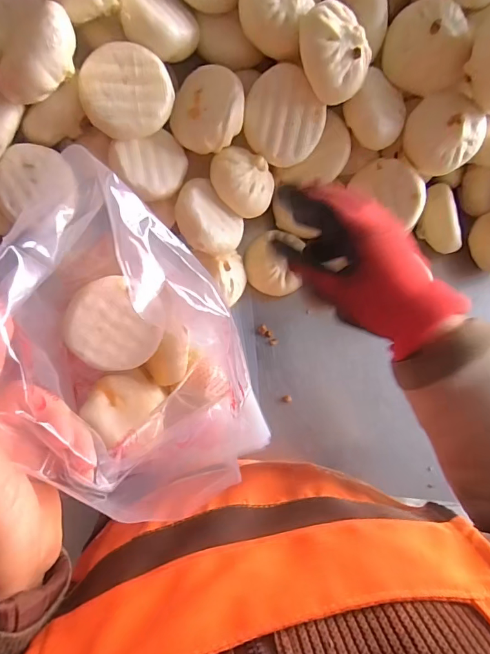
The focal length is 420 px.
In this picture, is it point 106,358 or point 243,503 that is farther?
point 106,358

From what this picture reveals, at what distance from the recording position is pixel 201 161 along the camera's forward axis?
1.461 ft

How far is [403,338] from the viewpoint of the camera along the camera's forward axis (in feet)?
0.99

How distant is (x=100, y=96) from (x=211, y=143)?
0.10m

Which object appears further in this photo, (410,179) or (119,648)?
(410,179)

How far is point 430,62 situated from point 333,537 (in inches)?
16.74

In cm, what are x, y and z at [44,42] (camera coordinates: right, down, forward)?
(-15.0, -20.9, 32.7)

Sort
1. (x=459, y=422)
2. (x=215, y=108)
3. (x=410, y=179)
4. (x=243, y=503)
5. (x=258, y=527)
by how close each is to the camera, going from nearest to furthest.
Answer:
(x=258, y=527) < (x=243, y=503) < (x=459, y=422) < (x=215, y=108) < (x=410, y=179)

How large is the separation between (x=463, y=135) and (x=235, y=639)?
1.500 ft

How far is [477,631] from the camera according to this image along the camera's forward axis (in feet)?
0.52

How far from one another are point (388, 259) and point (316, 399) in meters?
0.23

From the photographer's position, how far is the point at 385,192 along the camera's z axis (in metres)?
0.47

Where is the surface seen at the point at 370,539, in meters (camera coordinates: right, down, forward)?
(0.059, 0.101, 0.195)

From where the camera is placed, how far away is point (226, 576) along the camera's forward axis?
0.595ft

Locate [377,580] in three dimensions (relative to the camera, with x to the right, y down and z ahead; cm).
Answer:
(5.5, 10.7, 17.3)

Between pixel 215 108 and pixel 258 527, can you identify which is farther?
pixel 215 108

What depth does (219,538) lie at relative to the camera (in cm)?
21.0

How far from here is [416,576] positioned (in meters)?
0.17

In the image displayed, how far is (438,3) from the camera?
1.358 feet

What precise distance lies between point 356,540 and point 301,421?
29.7 centimetres

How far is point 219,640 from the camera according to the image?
0.15 metres

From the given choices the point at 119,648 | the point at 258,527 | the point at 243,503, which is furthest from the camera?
the point at 243,503

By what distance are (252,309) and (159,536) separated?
1.033ft
